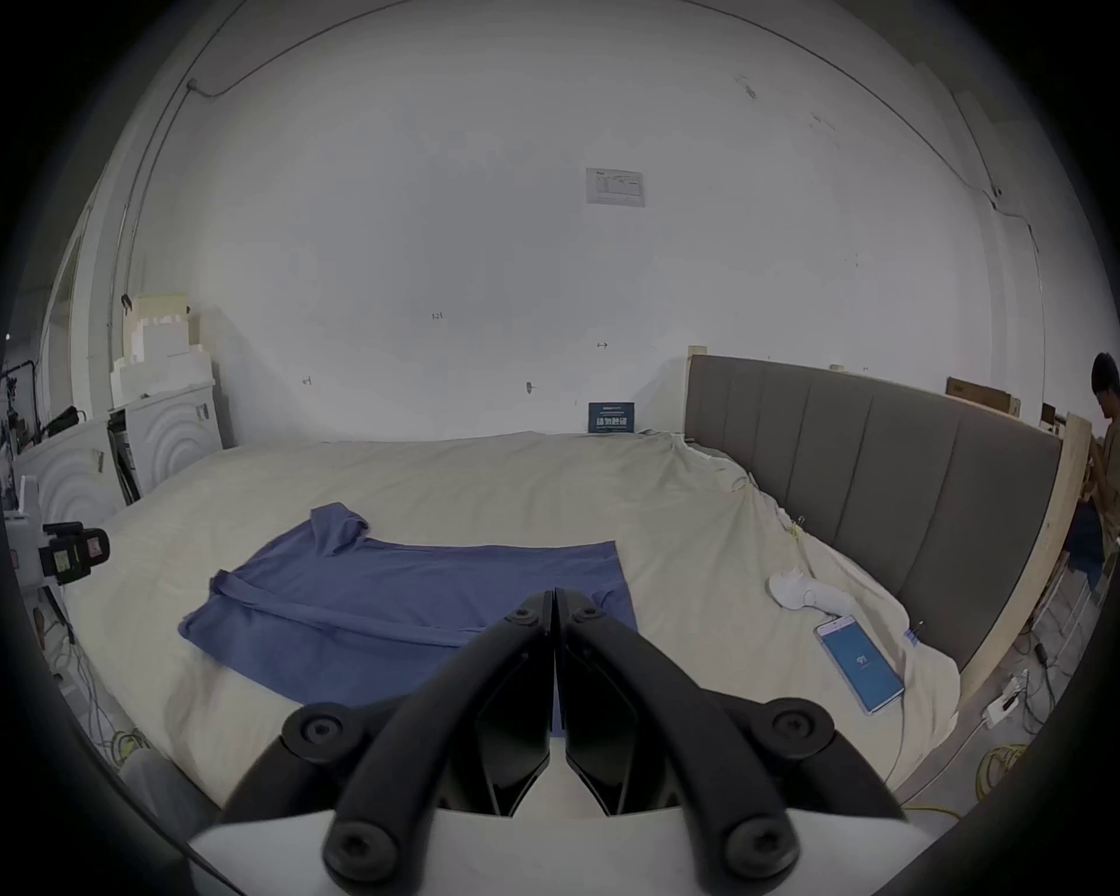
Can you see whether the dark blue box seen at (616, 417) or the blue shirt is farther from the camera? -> My answer is the dark blue box.
